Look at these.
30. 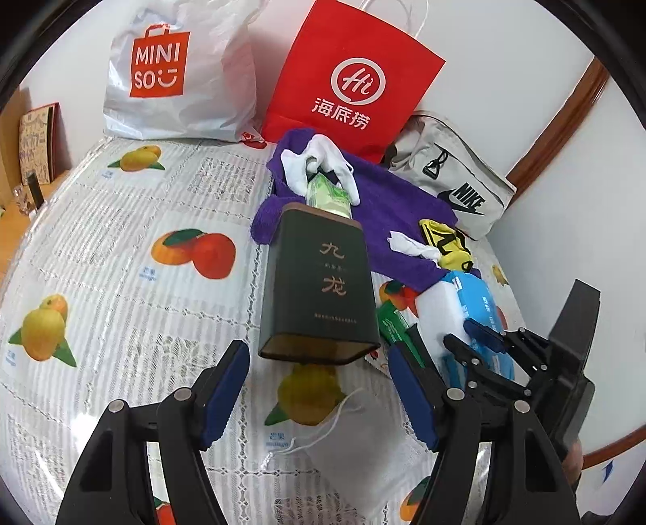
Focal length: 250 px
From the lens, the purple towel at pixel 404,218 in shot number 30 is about 393 mm away.
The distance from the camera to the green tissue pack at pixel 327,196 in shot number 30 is 266 mm.
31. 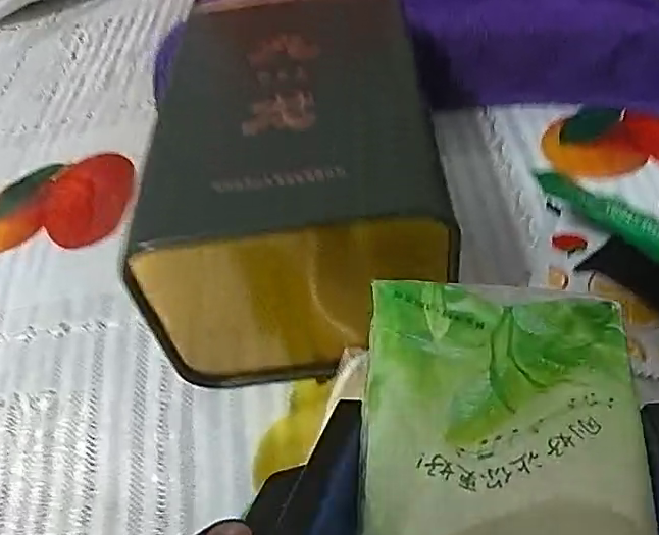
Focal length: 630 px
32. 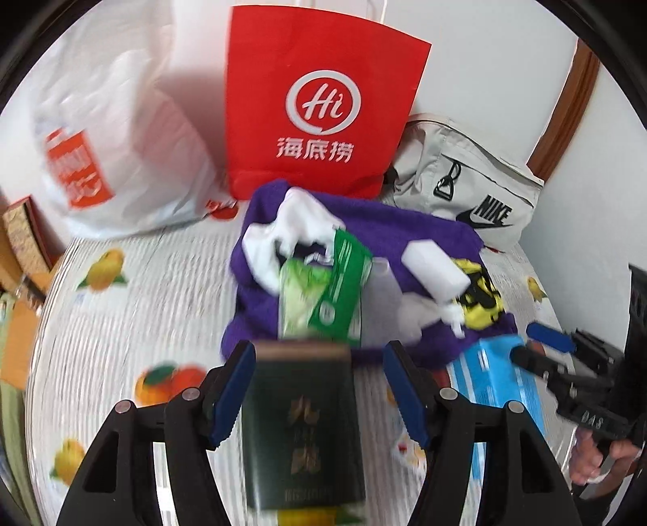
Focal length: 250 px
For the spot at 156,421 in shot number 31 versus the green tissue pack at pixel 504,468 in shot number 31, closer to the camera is the green tissue pack at pixel 504,468 in shot number 31.
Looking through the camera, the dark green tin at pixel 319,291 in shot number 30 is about 168 mm away.
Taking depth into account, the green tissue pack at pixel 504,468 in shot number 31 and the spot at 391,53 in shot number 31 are 125 mm apart.
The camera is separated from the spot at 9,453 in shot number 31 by 175 mm.
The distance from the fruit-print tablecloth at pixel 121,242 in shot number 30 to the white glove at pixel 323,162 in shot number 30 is 260 mm.
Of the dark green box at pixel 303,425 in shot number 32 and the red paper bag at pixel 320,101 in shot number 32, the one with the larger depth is the red paper bag.
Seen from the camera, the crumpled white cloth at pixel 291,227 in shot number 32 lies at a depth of 245 mm.
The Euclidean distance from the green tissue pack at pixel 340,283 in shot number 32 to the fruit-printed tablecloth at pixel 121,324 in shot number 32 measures 238 mm.
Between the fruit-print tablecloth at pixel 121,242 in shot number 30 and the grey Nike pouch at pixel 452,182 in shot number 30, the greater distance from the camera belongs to the grey Nike pouch.
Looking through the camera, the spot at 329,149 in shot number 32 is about 285 mm away.
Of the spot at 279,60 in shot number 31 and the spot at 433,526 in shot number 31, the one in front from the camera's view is the spot at 433,526 in shot number 31.
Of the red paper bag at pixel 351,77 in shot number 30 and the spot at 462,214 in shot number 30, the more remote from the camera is the spot at 462,214 in shot number 30.
